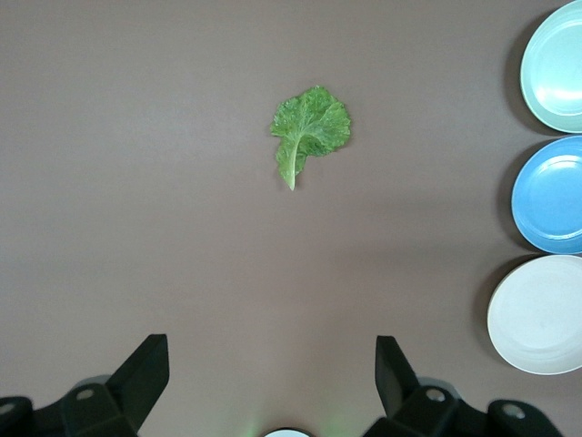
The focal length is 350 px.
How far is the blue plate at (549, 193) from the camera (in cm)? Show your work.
Actual size ≈ 17.7 cm
Edge pixels: (546, 146), (546, 251)
Apparent size = 251 - 146 = 105 px
Distance = focal length × actual size / apparent size = 350 × 17.7 / 105 = 59.0 cm
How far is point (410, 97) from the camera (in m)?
0.583
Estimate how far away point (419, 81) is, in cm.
57.8
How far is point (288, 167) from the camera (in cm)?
59.4
